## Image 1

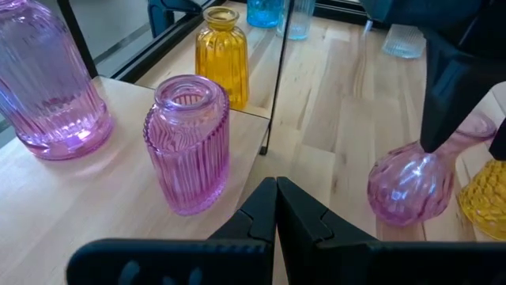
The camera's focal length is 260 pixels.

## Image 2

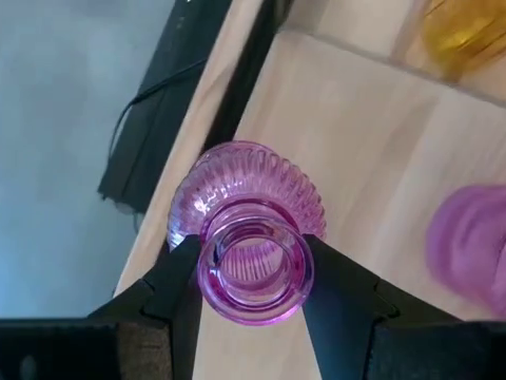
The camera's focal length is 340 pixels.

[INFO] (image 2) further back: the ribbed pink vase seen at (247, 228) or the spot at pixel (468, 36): the spot at pixel (468, 36)
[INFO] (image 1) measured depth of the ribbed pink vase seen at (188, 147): 13.5 cm
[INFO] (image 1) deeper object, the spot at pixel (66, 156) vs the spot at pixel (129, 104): the spot at pixel (129, 104)
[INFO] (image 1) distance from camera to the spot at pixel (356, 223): 23.1 cm
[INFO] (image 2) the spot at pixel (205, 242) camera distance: 9.6 cm
